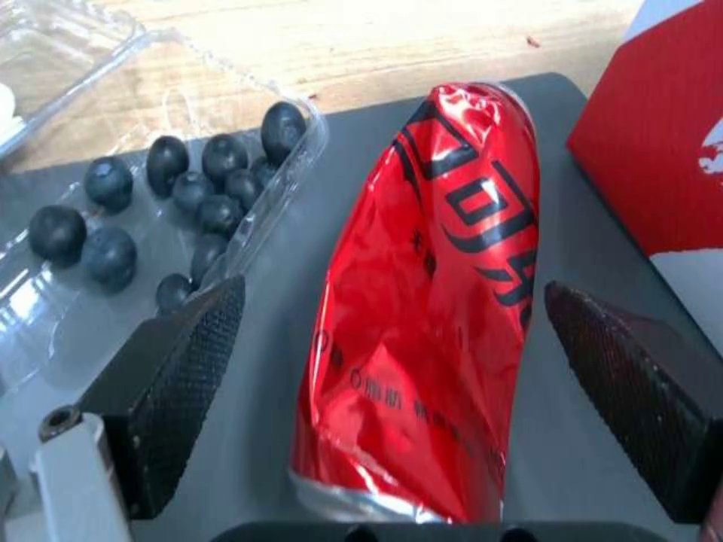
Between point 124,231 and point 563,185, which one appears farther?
point 563,185

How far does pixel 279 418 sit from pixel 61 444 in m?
0.07

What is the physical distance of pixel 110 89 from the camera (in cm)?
20.0

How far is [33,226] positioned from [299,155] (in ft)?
0.34

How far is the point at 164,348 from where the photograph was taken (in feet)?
0.27

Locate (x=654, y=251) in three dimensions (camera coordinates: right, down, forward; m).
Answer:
(0.141, -0.007, 0.176)

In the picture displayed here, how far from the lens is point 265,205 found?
0.15 metres

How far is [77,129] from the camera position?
184 mm

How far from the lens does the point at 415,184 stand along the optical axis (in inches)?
4.87

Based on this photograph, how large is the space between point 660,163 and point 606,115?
1.39 inches

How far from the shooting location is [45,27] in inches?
8.71

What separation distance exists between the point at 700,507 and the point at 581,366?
0.112 ft

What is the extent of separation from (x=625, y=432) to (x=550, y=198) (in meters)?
0.13

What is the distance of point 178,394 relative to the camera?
8.2cm

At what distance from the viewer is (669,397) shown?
0.07 m

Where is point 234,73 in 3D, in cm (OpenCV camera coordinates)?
(-7.8, -9.0, 22.0)

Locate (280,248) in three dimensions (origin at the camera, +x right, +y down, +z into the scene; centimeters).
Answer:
(-3.7, -0.8, 16.2)

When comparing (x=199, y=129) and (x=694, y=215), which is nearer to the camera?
(x=694, y=215)

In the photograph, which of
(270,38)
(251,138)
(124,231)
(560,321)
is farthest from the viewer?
(270,38)

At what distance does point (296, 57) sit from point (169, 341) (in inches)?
7.51

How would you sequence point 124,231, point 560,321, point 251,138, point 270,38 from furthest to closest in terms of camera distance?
1. point 270,38
2. point 251,138
3. point 124,231
4. point 560,321

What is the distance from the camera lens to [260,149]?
18.2 centimetres

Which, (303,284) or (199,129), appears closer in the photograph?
(303,284)
